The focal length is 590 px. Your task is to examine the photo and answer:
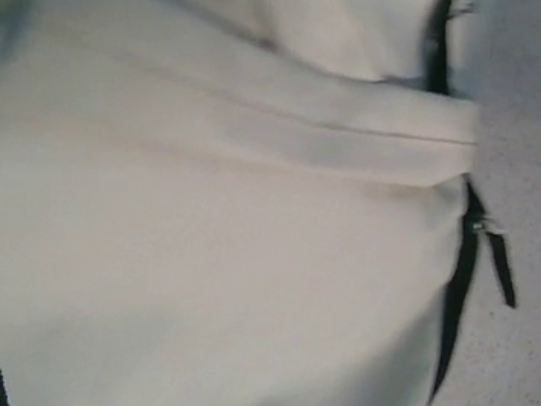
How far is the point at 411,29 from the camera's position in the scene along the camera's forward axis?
248 millimetres

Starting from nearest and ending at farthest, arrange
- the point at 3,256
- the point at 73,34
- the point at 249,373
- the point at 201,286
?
1. the point at 73,34
2. the point at 3,256
3. the point at 201,286
4. the point at 249,373

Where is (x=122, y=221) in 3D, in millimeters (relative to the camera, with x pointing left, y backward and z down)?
(48, -191, 6)

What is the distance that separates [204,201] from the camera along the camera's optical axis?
0.20 meters

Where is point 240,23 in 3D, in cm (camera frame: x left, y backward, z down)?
(0.9, -18.3, -5.6)

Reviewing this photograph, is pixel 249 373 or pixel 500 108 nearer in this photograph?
pixel 249 373

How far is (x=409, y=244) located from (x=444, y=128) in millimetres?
55

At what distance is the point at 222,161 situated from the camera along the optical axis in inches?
7.58

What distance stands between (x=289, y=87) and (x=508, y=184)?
1.010 feet

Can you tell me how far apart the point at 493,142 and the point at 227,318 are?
0.28 metres

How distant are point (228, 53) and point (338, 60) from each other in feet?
0.17

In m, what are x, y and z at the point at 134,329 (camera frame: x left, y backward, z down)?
(0.049, -0.215, 0.045)

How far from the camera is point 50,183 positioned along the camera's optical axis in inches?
6.81

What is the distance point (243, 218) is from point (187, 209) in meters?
0.02

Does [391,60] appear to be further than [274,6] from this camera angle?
Yes

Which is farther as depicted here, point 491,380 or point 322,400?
point 491,380

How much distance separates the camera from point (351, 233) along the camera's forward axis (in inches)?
9.62

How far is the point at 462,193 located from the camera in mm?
288

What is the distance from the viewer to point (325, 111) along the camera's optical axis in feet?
0.66

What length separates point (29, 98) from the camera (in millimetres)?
153

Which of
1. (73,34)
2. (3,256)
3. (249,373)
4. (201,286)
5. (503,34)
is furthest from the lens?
(503,34)

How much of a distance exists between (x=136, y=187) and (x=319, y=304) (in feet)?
0.34

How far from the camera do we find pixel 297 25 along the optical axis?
195 millimetres
